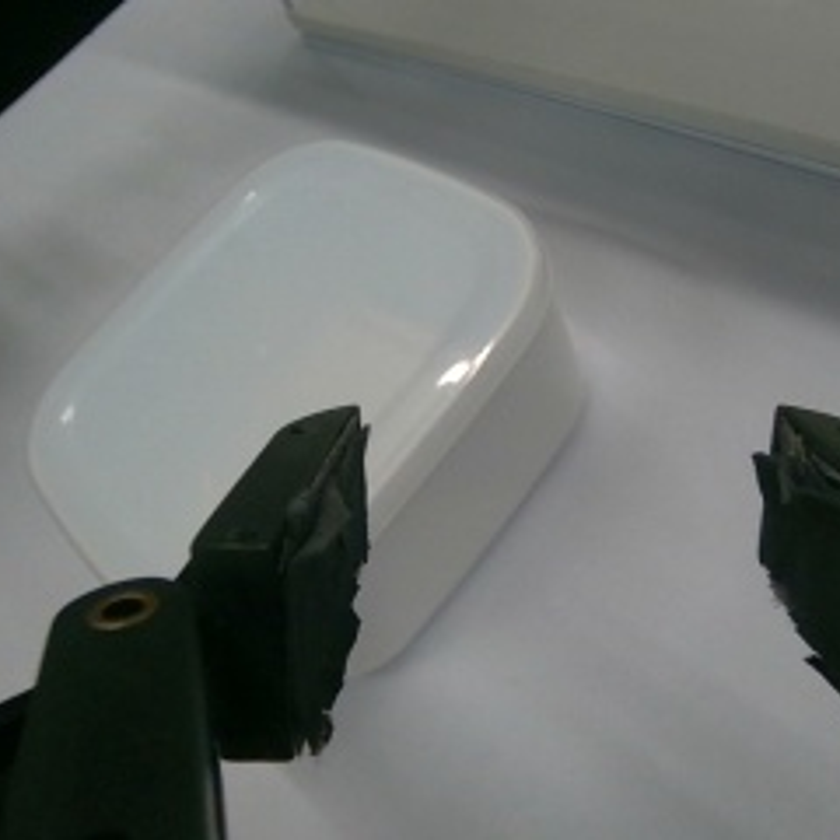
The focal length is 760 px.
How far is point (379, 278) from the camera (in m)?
0.184
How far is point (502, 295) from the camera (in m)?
0.167
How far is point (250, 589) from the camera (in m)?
0.069
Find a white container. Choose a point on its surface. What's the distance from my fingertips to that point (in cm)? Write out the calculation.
Where the fingertips would meet: pixel (563, 463), depth ~ 11.2 cm
White container: pixel (351, 288), depth ~ 18.5 cm
Forward = object depth - fingertip depth = 18.5 - 11.2 = 7.3 cm
Right of the fingertips ~ -4.6 cm
Down from the fingertips ~ -3.8 cm
Straight-line distance = sqrt(forward**2 + right**2 + down**2) = sqrt(7.3**2 + (-4.6)**2 + (-3.8)**2) = 9.4 cm
